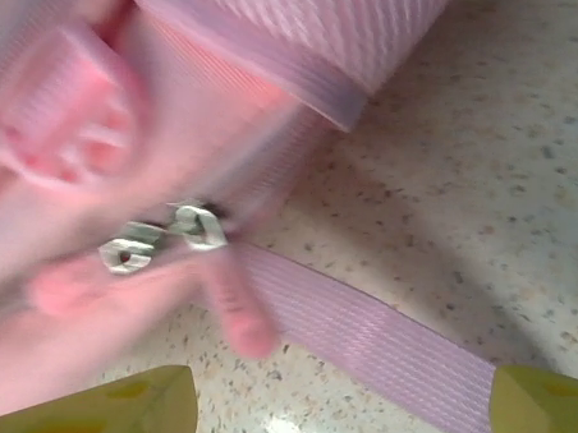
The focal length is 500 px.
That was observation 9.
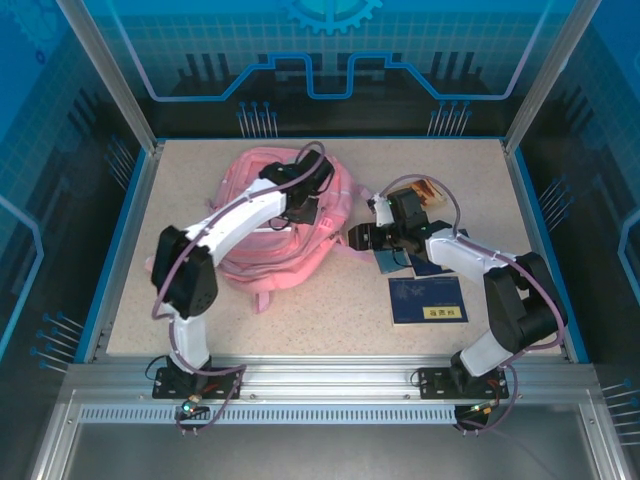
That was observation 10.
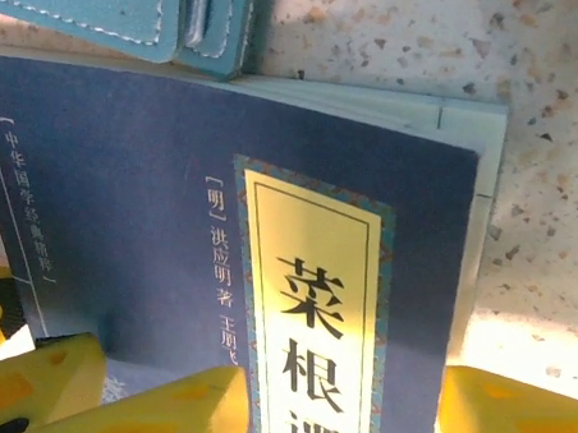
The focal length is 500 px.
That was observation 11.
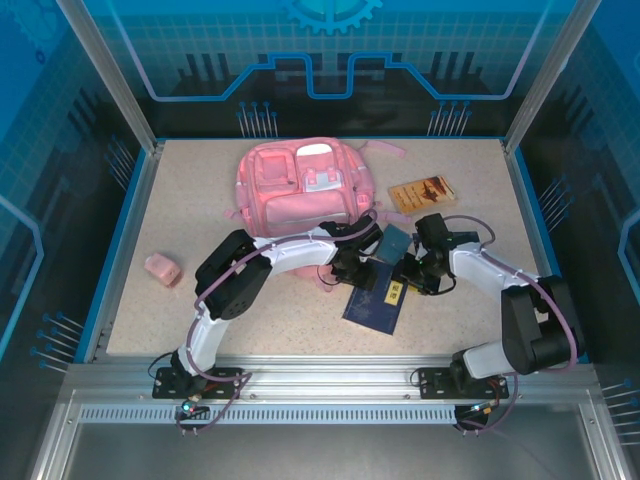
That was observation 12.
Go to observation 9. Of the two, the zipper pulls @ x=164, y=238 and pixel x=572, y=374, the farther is pixel x=572, y=374.
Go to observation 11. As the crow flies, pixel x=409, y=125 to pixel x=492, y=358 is 56 millimeters.
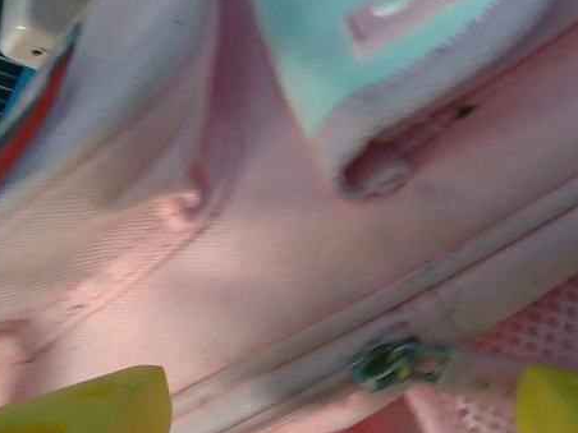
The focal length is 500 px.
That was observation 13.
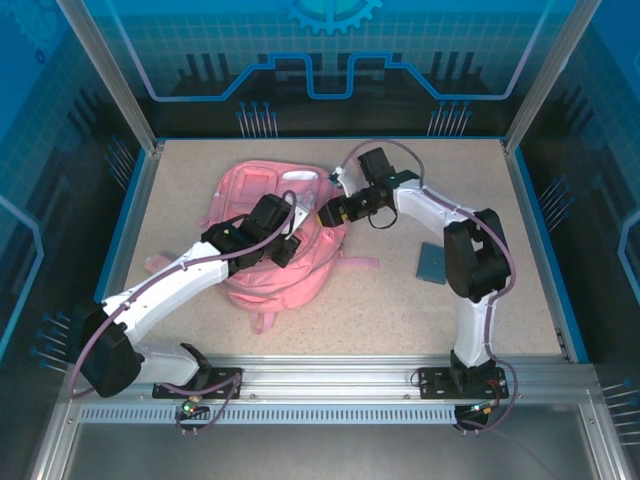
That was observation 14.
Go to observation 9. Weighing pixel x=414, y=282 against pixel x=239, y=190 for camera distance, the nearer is pixel x=239, y=190.
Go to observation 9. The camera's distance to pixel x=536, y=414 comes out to 71 millimeters.
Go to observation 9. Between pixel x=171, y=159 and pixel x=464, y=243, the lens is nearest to pixel x=171, y=159.
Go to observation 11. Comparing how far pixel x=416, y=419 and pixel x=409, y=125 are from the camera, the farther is pixel x=416, y=419.
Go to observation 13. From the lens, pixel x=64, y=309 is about 120 millimeters away.
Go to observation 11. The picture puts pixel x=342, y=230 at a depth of 93 millimeters.
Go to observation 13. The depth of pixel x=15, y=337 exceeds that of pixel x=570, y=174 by 41 millimeters.
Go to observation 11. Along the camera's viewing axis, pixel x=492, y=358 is 105 millimeters out.
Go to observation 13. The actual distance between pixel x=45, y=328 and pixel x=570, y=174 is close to 118 millimeters.
